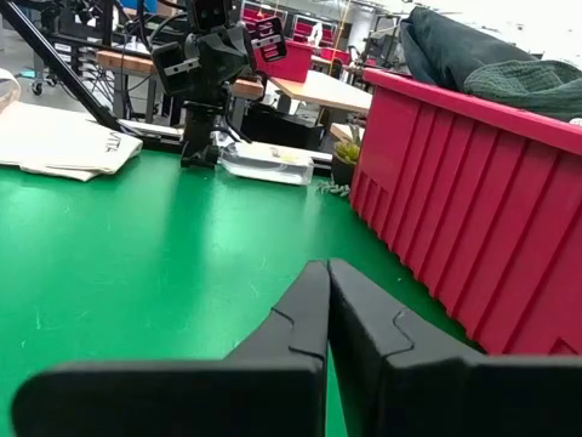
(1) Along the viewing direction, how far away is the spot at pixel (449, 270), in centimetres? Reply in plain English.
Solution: The spot at pixel (449, 270) sits about 41.6cm away.
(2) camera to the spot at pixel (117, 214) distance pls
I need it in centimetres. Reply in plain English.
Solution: Somewhere near 47.6cm.
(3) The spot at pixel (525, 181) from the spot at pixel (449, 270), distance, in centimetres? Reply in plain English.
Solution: It comes to 13.2cm.
